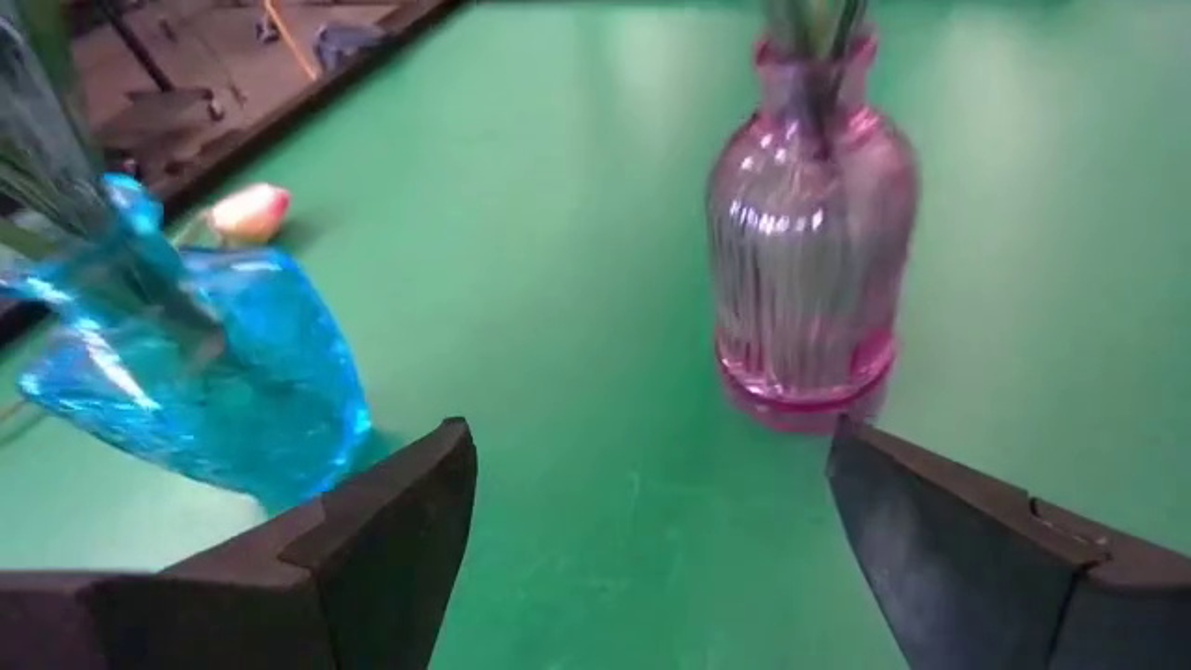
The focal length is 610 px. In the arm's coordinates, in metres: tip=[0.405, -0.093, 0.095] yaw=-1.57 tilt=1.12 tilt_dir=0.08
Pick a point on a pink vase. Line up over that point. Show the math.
Pink vase: pixel (812, 188)
Spot straight below the gripper: (686, 632)
Error right in the picture ≈ 0.044 m
Error up in the picture ≈ 0.074 m
Picture right, in the arm's axes = (cos(yaw), sin(yaw)) = (cos(-1.57), sin(-1.57)) = (0.001, -1.000)
Picture up, in the arm's axes = (-sin(yaw), cos(yaw)) = (1.000, 0.001)
Move = error right · picture right + error up · picture up = 0.044 · (0.001, -1.000) + 0.074 · (1.000, 0.001) = (0.074, -0.044) m
Goal = tip + move = (0.405, -0.093) + (0.074, -0.044) = (0.479, -0.137) m
Length of the move = √(0.074² + (-0.044)²) = 0.086 m
Lined up already (within 0.02 m)? 0.086 ≥ 0.02, so no
